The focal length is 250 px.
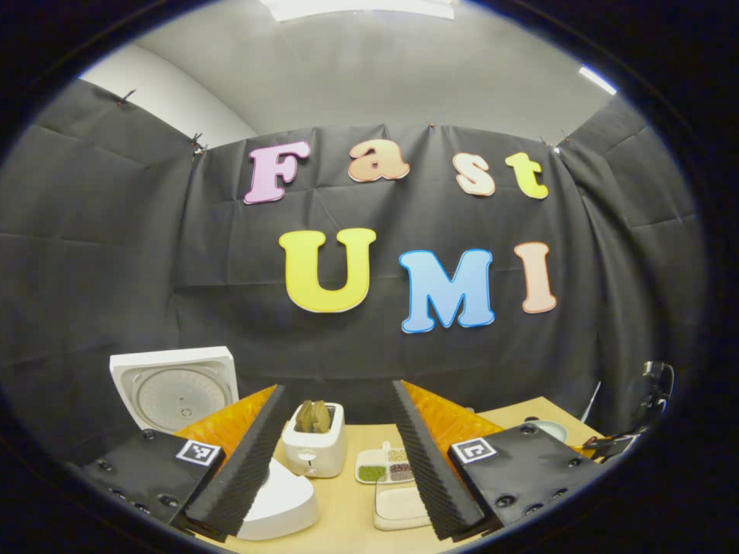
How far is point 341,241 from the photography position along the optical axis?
87.2 cm

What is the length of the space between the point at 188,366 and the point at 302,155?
38.85 inches

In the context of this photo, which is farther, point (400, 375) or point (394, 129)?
point (394, 129)

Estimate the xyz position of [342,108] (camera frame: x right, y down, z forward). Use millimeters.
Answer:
(-182, -1839, 1830)

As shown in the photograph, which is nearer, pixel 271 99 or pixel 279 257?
pixel 279 257

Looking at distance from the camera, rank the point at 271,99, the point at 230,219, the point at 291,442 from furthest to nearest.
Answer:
the point at 271,99, the point at 230,219, the point at 291,442

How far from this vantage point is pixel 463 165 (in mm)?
896

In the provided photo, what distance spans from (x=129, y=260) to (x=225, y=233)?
0.433 meters

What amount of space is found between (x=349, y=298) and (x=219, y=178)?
2.824 feet

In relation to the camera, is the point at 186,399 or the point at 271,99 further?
the point at 271,99

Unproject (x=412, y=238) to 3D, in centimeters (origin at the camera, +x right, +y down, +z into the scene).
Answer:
(16.1, -15.7, 87.8)

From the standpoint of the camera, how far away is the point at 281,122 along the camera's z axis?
196.3 cm

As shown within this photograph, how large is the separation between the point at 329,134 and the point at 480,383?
1.360 metres

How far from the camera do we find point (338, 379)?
0.829 m

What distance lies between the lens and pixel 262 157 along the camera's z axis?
0.911 meters

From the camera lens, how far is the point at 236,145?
36.43 inches

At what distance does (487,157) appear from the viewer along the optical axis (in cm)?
89.6

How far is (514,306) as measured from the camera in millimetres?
838

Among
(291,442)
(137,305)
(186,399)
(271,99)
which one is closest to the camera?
(186,399)

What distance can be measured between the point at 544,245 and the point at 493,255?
0.919 ft

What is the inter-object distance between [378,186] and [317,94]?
5.539ft

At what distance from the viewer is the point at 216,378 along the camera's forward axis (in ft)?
1.255

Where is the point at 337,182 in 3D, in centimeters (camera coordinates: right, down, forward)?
(-11.7, -42.6, 90.4)
